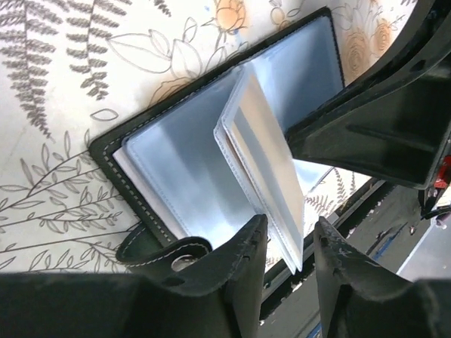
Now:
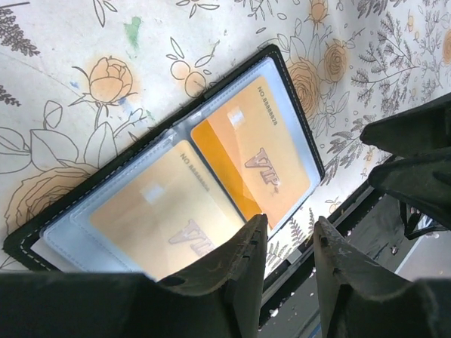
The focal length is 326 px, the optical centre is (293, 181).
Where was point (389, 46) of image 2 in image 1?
hidden
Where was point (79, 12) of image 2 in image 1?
out of view
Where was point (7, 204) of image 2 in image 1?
[150, 100]
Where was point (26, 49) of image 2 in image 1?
out of view
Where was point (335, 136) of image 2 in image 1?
hidden
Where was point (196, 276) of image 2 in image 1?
on the gripper
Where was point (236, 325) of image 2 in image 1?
on the gripper
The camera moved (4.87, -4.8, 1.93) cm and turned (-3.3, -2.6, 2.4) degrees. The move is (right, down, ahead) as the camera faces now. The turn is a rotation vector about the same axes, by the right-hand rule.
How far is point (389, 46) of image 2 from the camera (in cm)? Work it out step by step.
Match in image 1: hidden, so can't triangulate
Estimated depth: about 28.2 cm
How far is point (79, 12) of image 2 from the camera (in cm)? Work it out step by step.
Match in image 1: out of view, so can't triangulate
Estimated depth: about 12.1 cm
